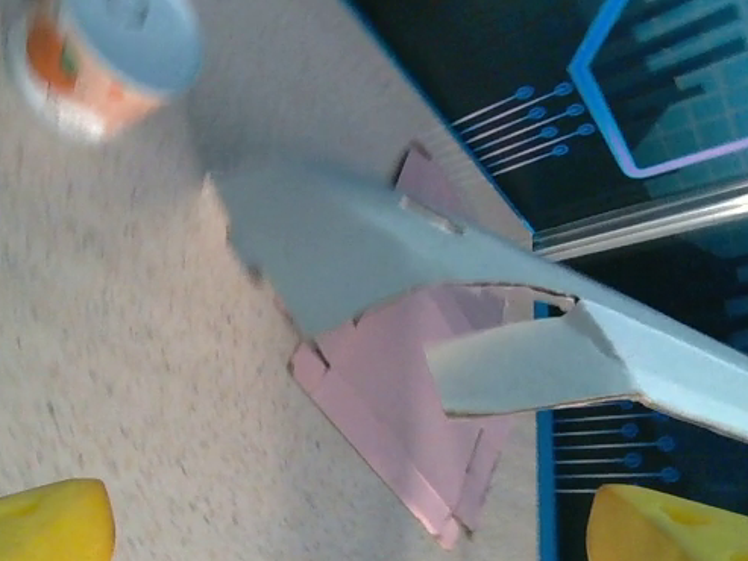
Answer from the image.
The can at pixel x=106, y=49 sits 25.4 centimeters from the gripper's fingertips.
